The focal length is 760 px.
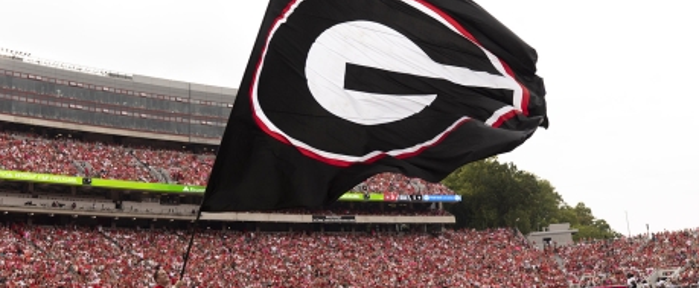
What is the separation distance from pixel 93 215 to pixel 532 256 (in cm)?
3448

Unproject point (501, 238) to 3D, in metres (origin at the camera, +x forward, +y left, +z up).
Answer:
(66.59, -13.11, -8.14)

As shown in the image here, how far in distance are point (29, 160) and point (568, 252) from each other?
140ft

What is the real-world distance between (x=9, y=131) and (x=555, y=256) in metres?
44.0

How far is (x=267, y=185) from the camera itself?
25.3ft

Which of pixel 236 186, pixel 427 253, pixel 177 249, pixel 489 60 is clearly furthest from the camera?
pixel 427 253

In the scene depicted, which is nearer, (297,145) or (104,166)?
(297,145)

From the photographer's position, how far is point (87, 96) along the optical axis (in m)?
57.8

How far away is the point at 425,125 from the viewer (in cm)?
878

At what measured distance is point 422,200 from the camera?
218 feet

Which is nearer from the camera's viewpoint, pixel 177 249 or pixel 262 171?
pixel 262 171

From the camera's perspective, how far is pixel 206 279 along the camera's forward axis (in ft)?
148

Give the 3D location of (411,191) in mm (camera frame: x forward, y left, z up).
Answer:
(66643, -5410, -4107)

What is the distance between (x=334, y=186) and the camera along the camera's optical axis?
318 inches

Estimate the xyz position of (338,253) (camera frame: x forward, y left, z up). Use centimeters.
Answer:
(5612, 81, -808)

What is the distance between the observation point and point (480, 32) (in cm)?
926

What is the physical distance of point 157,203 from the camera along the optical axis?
5603cm

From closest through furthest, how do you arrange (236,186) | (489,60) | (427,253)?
(236,186) < (489,60) < (427,253)

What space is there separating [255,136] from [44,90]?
173 ft

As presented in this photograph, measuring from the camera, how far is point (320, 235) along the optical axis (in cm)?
6008

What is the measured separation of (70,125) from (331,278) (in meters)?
23.1

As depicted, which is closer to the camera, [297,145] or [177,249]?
[297,145]

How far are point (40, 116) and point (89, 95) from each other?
4357mm
